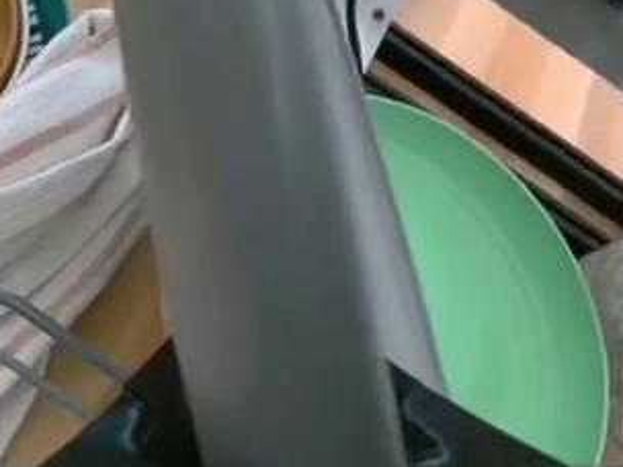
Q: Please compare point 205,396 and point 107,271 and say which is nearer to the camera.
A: point 205,396
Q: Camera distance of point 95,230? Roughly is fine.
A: about 0.33m
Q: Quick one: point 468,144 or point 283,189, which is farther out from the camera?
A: point 468,144
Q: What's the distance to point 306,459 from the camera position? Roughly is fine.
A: about 0.06m
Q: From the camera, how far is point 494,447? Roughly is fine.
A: about 0.07m
